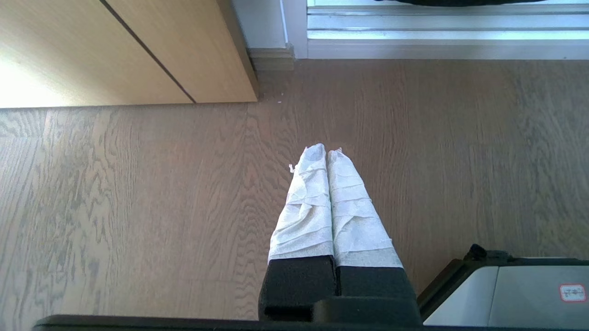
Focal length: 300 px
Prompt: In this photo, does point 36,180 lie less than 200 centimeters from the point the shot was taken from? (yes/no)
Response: yes

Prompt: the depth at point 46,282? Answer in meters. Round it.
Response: 0.68

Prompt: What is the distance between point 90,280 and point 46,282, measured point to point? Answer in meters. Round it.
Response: 0.10

